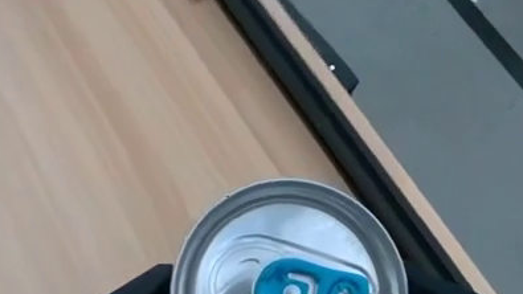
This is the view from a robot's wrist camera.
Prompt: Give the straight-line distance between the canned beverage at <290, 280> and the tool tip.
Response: Close to 1.6 centimetres.

